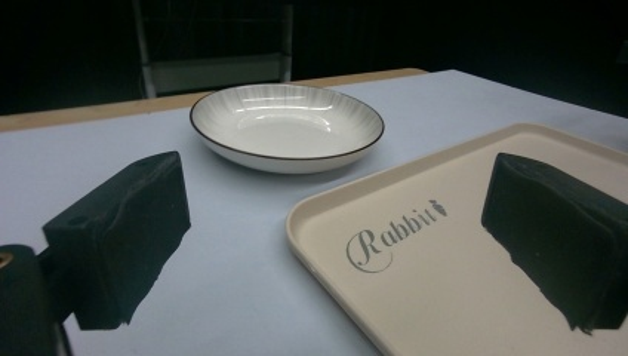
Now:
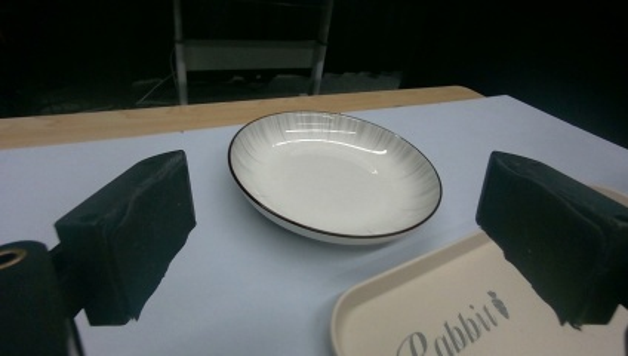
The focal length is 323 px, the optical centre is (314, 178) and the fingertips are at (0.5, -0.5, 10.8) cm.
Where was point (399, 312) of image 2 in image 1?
[349, 217]
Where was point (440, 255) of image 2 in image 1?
[384, 177]
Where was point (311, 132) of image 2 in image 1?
[268, 101]
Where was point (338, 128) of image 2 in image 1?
[293, 96]
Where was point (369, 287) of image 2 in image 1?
[321, 199]
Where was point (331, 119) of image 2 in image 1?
[285, 89]
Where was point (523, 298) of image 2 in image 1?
[461, 203]
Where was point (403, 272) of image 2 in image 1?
[352, 187]
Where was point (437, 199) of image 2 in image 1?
[380, 132]
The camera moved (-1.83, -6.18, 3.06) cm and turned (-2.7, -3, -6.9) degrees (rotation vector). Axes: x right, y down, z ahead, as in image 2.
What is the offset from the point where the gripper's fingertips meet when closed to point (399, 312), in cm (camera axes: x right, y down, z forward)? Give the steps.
Match in image 1: (349, 217)
Lens distortion: small
Corrected for the turn = (349, 217) rotated by (2.7, 3, 6.9) degrees = (362, 207)
Parallax in y = 207 − 312 = -105 px
Pixels from centre = 207 − 178 = 29 px
Depth = (focal length × move down − pixels from centre × move ahead) ÷ parallax = (323 × (-6.18) − 29 × 3.06) ÷ (-105) = (-1996.14 − 88.74) ÷ (-105) = -2084.88 ÷ (-105) = 19.9 cm
Right of the camera = (x − centre x) × depth ÷ focal length = (399 − 314) × 19.9 ÷ 323 = 5.2 cm
Down from the camera = (y − centre y) × depth ÷ focal length = (312 − 178) × 19.9 ÷ 323 = 8.3 cm
From the fingertips = (right, down, depth) − fingertips = (5.2, 8.3, 19.9) − (0.5, -0.5, 10.8) = (4.7, 8.8, 9.1) cm
Between the fingers? no
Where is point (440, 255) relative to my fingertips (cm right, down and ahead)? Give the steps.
Match in image 1: (384, 177)
Lens distortion: small
Corrected for the turn = (384, 177) rotated by (2.7, 3, 6.9) degrees = (402, 171)
Parallax in y = 171 − 255 = -84 px
Pixels from centre = 171 − 178 = -7 px
Depth = (focal length × move down − pixels from centre × move ahead) ÷ parallax = (323 × (-6.18) − (-7) × 3.06) ÷ (-84) = (-1996.14 − (-21.42)) ÷ (-84) = -1974.72 ÷ (-84) = 23.5 cm
Right of the camera = (x − centre x) × depth ÷ focal length = (440 − 314) × 23.5 ÷ 323 = 9.2 cm
Down from the camera = (y − centre y) × depth ÷ focal length = (255 − 178) × 23.5 ÷ 323 = 5.6 cm
From the fingertips = (right, down, depth) − fingertips = (9.2, 5.6, 23.5) − (0.5, -0.5, 10.8) = (8.7, 6.1, 12.7) cm
Between the fingers? no
